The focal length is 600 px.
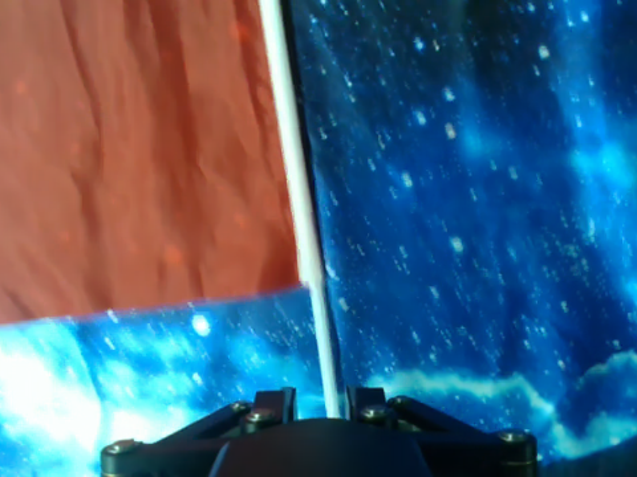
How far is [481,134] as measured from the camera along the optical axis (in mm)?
271

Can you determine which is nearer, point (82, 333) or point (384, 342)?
point (384, 342)

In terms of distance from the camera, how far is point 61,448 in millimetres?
314

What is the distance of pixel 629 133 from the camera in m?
0.26

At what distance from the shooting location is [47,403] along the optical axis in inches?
12.38

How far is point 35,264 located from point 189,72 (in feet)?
0.41

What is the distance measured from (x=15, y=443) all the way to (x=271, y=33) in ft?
0.81

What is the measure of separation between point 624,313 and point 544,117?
9.4 cm

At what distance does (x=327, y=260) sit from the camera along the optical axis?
0.29m

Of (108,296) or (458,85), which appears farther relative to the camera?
(108,296)

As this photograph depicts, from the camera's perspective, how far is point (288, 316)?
0.29m

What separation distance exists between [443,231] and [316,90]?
0.293 feet

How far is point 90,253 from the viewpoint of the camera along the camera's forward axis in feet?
1.00

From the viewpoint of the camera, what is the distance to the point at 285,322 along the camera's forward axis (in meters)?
0.29

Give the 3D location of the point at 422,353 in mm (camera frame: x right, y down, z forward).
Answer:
(49, 54, 281)

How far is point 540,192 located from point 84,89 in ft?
0.74

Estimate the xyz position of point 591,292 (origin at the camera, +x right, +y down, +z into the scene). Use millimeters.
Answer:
(121, 24, 266)

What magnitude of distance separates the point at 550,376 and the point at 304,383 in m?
0.11

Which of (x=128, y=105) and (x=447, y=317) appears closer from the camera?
(x=447, y=317)

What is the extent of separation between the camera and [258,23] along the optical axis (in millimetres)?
285

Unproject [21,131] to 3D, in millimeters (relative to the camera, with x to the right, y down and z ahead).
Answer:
(-151, -54, 309)
